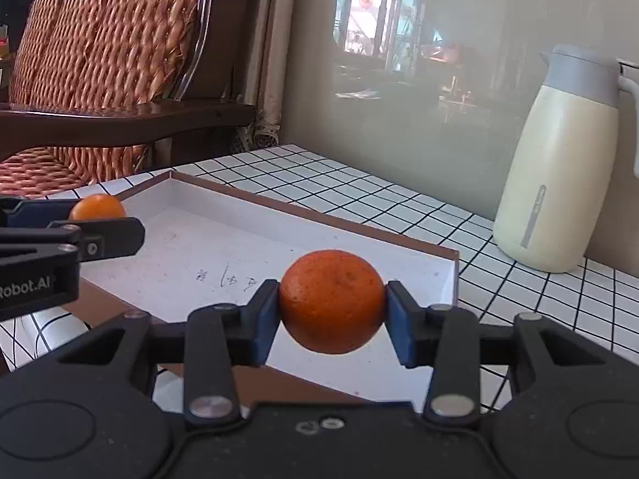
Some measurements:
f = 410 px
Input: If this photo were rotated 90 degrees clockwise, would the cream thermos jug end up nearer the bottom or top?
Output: Bottom
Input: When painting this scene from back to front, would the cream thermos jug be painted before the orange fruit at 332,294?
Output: Yes
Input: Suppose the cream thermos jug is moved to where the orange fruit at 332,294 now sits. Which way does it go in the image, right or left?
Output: Left
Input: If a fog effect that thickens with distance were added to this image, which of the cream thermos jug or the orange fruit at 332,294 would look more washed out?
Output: The cream thermos jug
